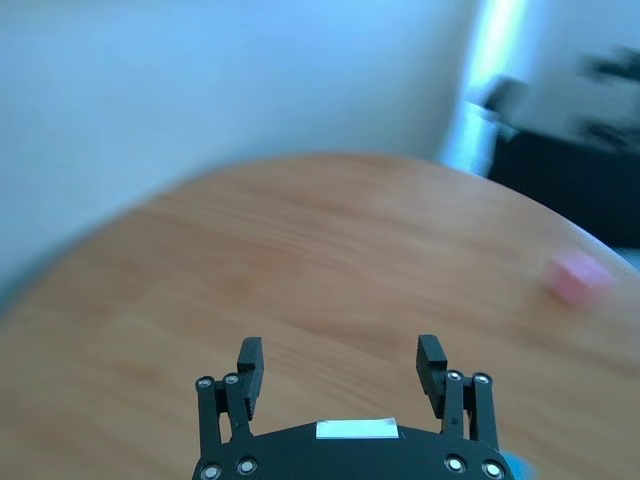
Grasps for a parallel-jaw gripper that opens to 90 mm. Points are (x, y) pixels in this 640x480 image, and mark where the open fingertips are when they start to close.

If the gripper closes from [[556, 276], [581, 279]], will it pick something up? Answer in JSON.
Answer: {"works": false, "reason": "too_narrow"}

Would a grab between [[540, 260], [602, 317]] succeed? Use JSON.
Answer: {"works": true}

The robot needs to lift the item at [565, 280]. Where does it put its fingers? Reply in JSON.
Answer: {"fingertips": [[538, 268], [608, 302]]}

